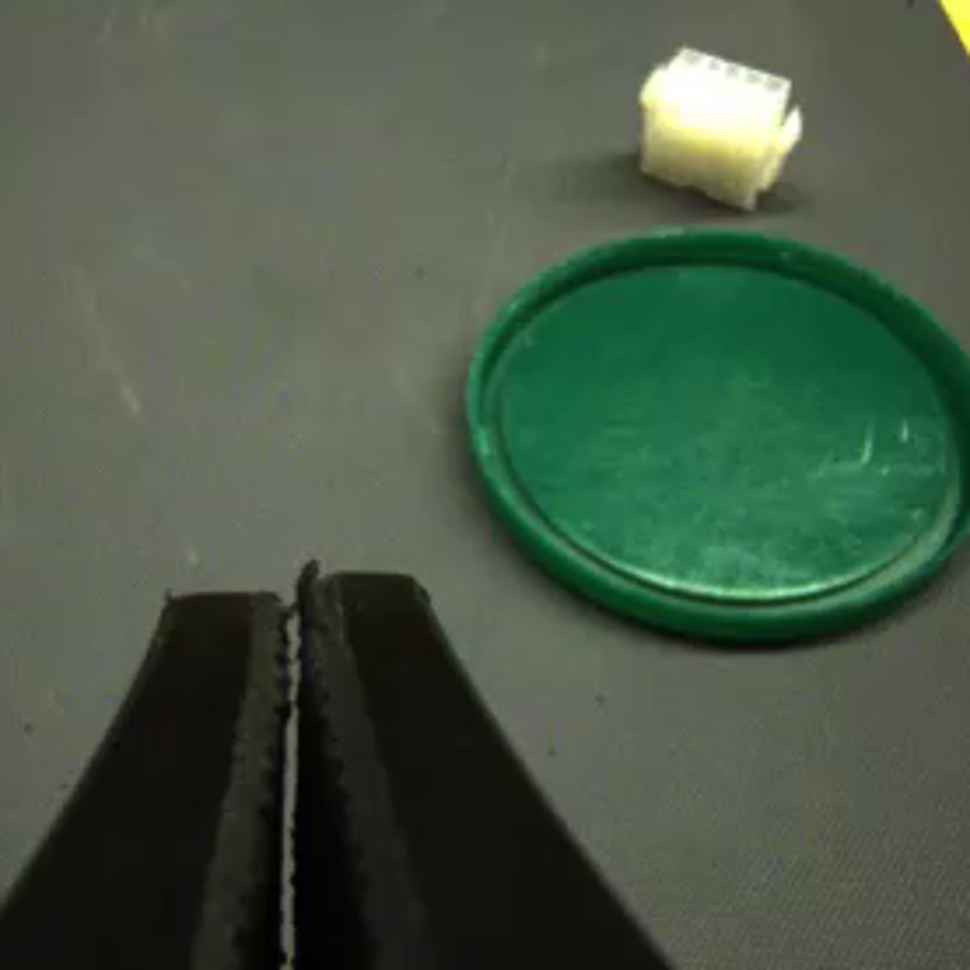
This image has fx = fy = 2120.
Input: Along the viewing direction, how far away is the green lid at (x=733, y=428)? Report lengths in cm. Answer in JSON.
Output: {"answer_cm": 33.4}
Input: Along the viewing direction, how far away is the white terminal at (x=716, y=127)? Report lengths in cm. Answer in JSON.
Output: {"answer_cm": 36.9}
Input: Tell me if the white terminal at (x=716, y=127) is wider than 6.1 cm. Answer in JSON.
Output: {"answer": false}
